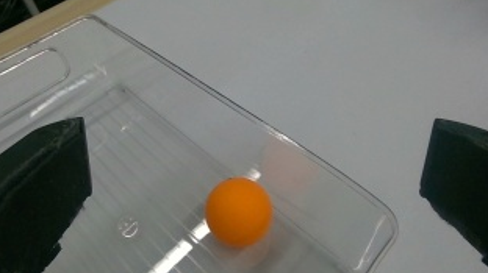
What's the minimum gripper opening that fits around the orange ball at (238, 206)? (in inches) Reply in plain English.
The estimated width of the orange ball at (238, 206) is 1.5 in.

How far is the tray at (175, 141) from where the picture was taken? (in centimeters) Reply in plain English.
The tray at (175, 141) has a depth from the camera of 28.0 cm.

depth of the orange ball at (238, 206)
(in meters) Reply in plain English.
Seen from the camera, the orange ball at (238, 206) lies at a depth of 0.191 m.

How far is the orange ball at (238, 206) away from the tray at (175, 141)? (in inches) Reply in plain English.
The distance from the orange ball at (238, 206) to the tray at (175, 141) is 4.1 in.

